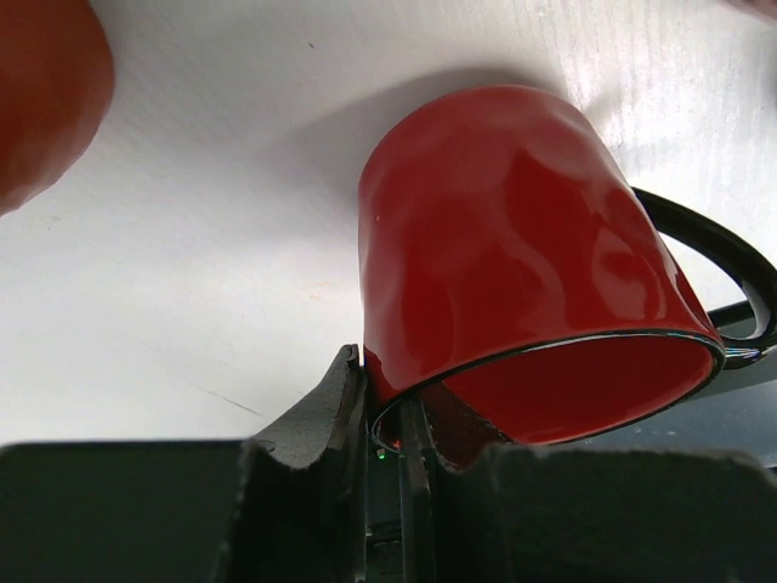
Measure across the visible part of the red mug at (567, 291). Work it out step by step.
Actual size ≈ 10.0 cm
Edges: (564, 102), (571, 438)
Size in pixels = sqrt((571 - 564)^2 + (438 - 102)^2) = 336 px
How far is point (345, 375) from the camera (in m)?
0.111
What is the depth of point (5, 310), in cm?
20.1
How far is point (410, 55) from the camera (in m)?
0.131
